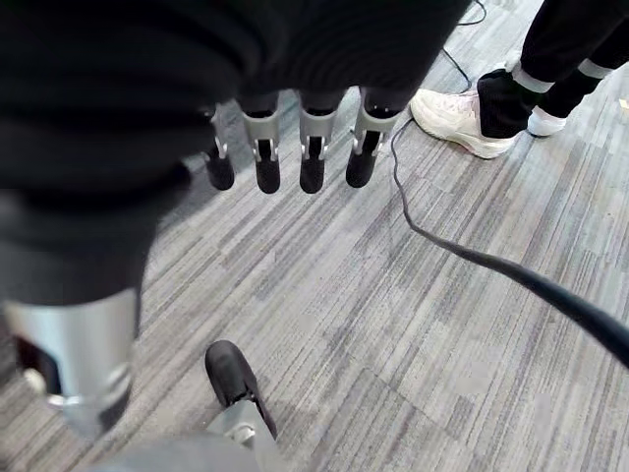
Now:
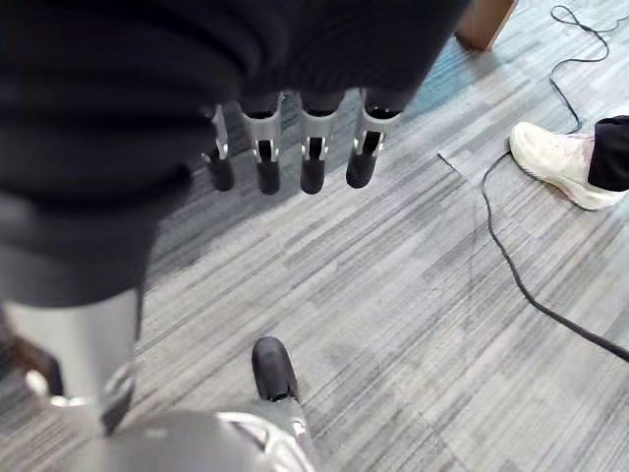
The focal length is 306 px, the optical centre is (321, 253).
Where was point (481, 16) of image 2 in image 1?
out of view
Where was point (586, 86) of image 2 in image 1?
on the gripper
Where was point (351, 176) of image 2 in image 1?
on the gripper
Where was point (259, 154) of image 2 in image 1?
on the gripper
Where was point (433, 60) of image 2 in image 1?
on the gripper
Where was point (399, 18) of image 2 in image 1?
on the gripper
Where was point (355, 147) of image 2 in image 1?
on the gripper
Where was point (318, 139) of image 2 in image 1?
on the gripper
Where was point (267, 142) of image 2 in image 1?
on the gripper
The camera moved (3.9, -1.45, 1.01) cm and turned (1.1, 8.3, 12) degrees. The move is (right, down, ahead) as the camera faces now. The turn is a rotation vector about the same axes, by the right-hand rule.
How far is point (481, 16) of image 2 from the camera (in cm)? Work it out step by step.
Same point in image 1: out of view, so can't triangulate
Estimated depth: about 4.9 cm
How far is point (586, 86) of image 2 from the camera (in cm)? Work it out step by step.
Same point in image 1: it moves with the camera, so can't triangulate
Estimated depth: about 4.8 cm
